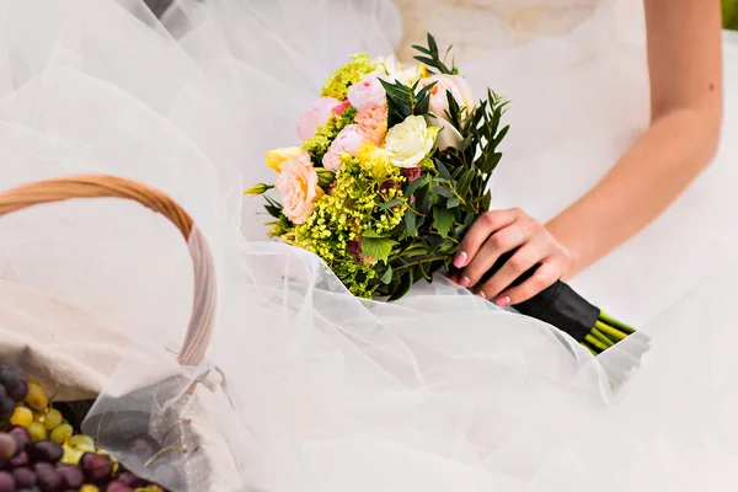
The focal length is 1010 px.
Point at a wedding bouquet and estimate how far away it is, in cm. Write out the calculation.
Location: (405, 182)
Edge pixels: (309, 108), (611, 345)
Span in pixels = √((611 − 309)² + (345 − 108)²) = 384 px
Actual span ≈ 35.6 cm
Distance from the camera = focal length × actual span / span in pixels = 1010 × 35.6 / 384 = 93.6 cm
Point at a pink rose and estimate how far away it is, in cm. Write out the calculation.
Location: (298, 188)
Edge pixels: (298, 156), (298, 223)
Span in pixels = 223 − 156 = 67 px
Actual span ≈ 6.1 cm
Distance from the camera = focal length × actual span / span in pixels = 1010 × 6.1 / 67 = 92.0 cm
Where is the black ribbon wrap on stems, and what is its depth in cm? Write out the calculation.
Location: (554, 304)
Edge pixels: (492, 267), (593, 326)
Span in pixels = √((593 − 492)² + (326 − 267)²) = 117 px
Actual span ≈ 12.0 cm
Distance from the camera = focal length × actual span / span in pixels = 1010 × 12.0 / 117 = 103.6 cm
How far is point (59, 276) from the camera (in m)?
0.888
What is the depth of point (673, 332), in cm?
95.0
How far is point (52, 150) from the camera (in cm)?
92.7
